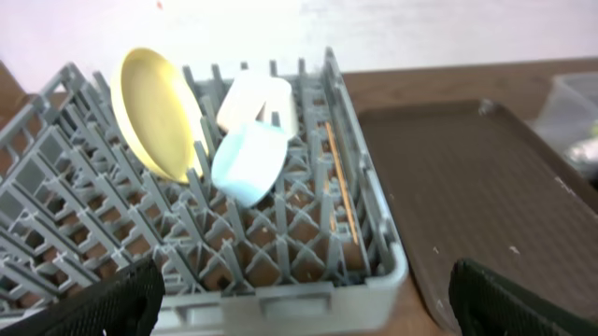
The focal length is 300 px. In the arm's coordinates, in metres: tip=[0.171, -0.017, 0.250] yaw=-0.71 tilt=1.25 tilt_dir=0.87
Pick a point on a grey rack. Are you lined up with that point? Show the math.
Grey rack: pixel (268, 272)
Where the gripper would land, going straight down: below the picture
Offset right in the picture ≈ -0.042 m
Offset up in the picture ≈ 0.124 m
Picture right, in the arm's axes = (cos(yaw), sin(yaw)) = (cos(-0.71), sin(-0.71)) = (0.758, -0.652)
Picture up, in the arm's axes = (-sin(yaw), cos(yaw)) = (0.652, 0.758)
Move = offset right · picture right + offset up · picture up = -0.042 · (0.758, -0.652) + 0.124 · (0.652, 0.758) = (0.049, 0.121) m
Goal = tip + move = (0.171, -0.017) + (0.049, 0.121) = (0.220, 0.104) m
Distance to move = √(0.049² + 0.121²) = 0.131 m
Lined up (within 0.02 m)? 0.131 ≥ 0.02, so no
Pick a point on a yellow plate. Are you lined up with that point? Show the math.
Yellow plate: pixel (154, 104)
Where the gripper would land, going straight down: below the picture
Offset right in the picture ≈ -0.203 m
Offset up in the picture ≈ 0.308 m
Picture right, in the arm's axes = (cos(yaw), sin(yaw)) = (cos(-0.71), sin(-0.71)) = (0.758, -0.652)
Picture up, in the arm's axes = (-sin(yaw), cos(yaw)) = (0.652, 0.758)
Move = offset right · picture right + offset up · picture up = -0.203 · (0.758, -0.652) + 0.308 · (0.652, 0.758) = (0.047, 0.366) m
Goal = tip + move = (0.171, -0.017) + (0.047, 0.366) = (0.218, 0.349) m
Distance to move = √(0.047² + 0.366²) = 0.369 m
Lined up (within 0.02 m)? 0.369 ≥ 0.02, so no
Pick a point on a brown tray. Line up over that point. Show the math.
Brown tray: pixel (492, 203)
Where the gripper would land, going straight down: below the picture
Offset right in the picture ≈ 0.266 m
Offset up in the picture ≈ 0.225 m
Picture right, in the arm's axes = (cos(yaw), sin(yaw)) = (cos(-0.71), sin(-0.71)) = (0.758, -0.652)
Picture up, in the arm's axes = (-sin(yaw), cos(yaw)) = (0.652, 0.758)
Move = offset right · picture right + offset up · picture up = 0.266 · (0.758, -0.652) + 0.225 · (0.652, 0.758) = (0.348, -0.003) m
Goal = tip + move = (0.171, -0.017) + (0.348, -0.003) = (0.519, -0.020) m
Distance to move = √(0.348² + (-0.003)²) = 0.348 m
Lined up already (within 0.02 m)? 0.348 ≥ 0.02, so no
